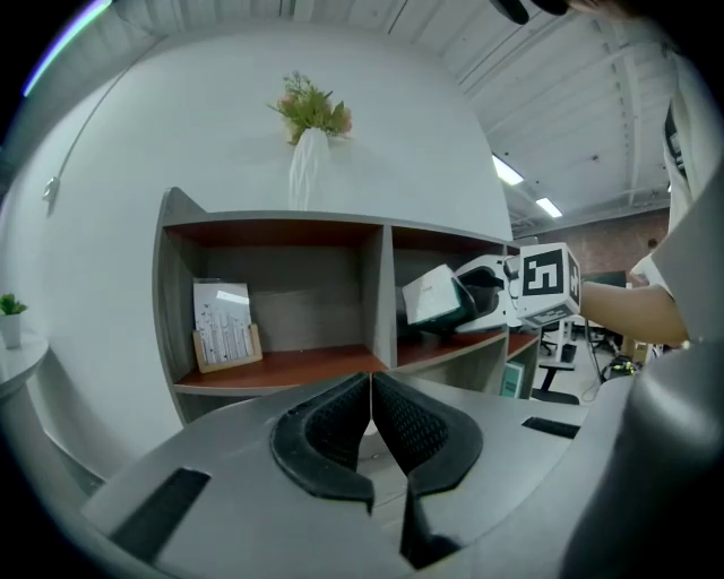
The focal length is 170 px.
[request] Which one is more distant from the lens: pixel 224,368 or the red-brown shelf board at 451,348?
[reply] the red-brown shelf board at 451,348
[request] Give me the direct distance from the pack at 431,297 to pixel 311,387. [cm]
[reply] 21.0 cm
[request] The wooden holder at 223,328 vs pixel 337,387: is the first one nearer the camera?
[reply] nope
[request] Compare the depth of the pack at 431,297 and pixel 471,190. Which is farther?
[reply] pixel 471,190
[request] what depth is pixel 292,224 at
[cm]
[reply] 21.0 cm
